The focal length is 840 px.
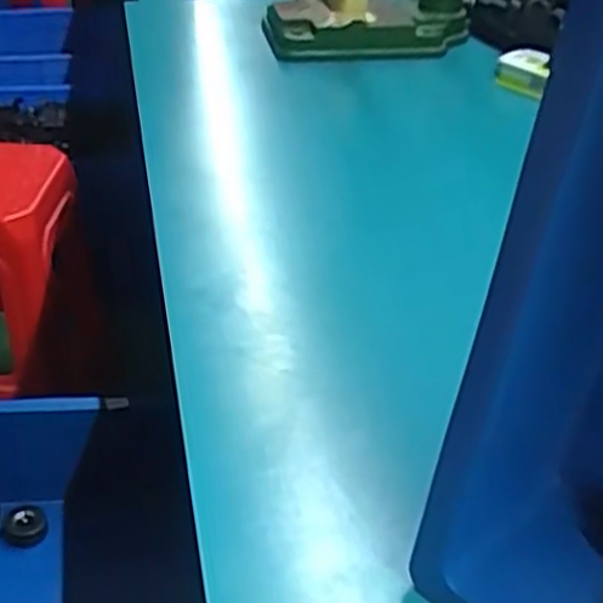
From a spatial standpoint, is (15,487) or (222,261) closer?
(222,261)

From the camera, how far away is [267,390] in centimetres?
53.9

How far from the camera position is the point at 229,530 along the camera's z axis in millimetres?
438

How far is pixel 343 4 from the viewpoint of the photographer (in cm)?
121.8

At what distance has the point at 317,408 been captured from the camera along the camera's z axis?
530 mm

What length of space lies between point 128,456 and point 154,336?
1.290 meters

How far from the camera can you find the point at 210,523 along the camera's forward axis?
17.41 inches

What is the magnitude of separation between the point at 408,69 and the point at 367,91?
2.49 inches

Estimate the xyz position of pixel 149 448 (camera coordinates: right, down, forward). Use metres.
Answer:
(-0.142, 0.137, 0.768)

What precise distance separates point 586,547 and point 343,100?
0.869 m

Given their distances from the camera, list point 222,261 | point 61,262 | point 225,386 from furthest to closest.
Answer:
point 61,262, point 222,261, point 225,386

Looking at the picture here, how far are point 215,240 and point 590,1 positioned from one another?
0.473 metres

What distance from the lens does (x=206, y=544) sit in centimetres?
43.0

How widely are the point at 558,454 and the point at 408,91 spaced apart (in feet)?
2.729

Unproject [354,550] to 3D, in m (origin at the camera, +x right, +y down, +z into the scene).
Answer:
(0.027, 0.130, 0.435)

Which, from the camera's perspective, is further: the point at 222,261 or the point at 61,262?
the point at 61,262

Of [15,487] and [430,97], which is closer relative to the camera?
[15,487]

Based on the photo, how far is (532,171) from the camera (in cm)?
31.3

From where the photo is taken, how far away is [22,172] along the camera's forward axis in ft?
5.088

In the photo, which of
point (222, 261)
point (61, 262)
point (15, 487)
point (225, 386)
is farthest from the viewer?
point (61, 262)

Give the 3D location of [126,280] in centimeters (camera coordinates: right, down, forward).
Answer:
(-41.1, -4.7, 195.5)

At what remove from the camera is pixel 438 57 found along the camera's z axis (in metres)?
1.197

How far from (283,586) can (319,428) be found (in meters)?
0.122
